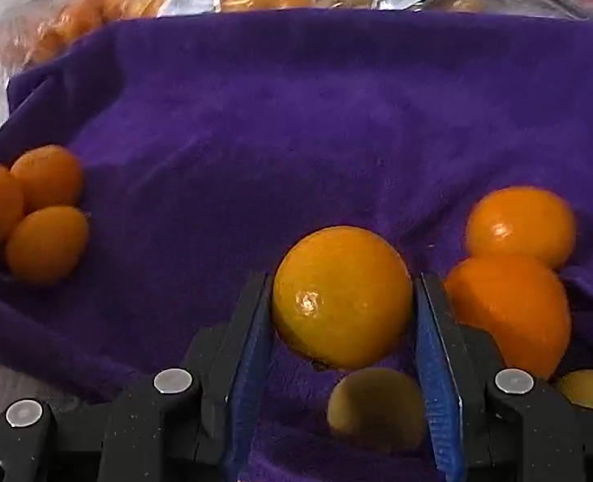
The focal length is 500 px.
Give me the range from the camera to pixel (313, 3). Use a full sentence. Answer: Looking through the camera, pixel (313, 3) is about 11.4 inches away.
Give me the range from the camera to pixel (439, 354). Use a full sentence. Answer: Looking through the camera, pixel (439, 354) is about 3.6 inches away.
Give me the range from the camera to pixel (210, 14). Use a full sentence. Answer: Looking through the camera, pixel (210, 14) is about 10.8 inches away.
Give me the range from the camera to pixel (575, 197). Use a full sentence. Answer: Looking through the camera, pixel (575, 197) is about 6.7 inches away.
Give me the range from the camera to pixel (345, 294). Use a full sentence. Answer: Looking through the camera, pixel (345, 294) is about 4.2 inches away.
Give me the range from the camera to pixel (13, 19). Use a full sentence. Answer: Looking through the camera, pixel (13, 19) is about 13.1 inches away.
